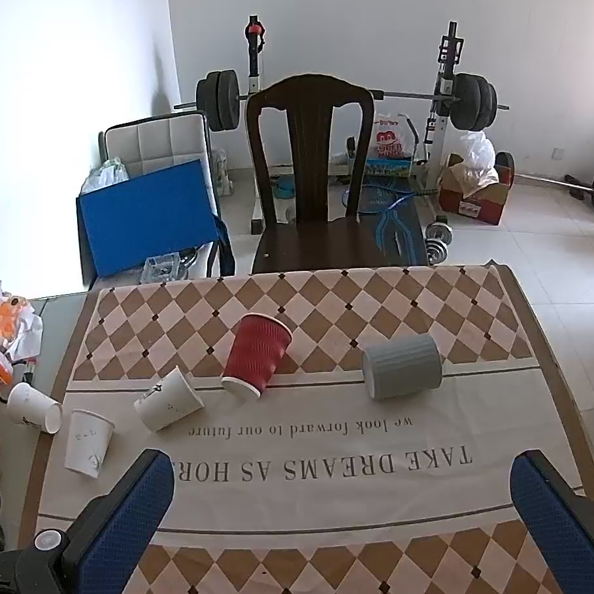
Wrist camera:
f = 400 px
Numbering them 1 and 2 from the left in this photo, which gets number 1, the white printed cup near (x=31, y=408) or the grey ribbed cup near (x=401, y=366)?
The white printed cup.
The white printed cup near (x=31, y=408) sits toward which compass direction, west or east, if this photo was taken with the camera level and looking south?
East.
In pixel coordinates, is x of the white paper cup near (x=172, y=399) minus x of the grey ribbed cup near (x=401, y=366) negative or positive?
Negative.
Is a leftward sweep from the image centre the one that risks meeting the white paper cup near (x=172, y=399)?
Yes.
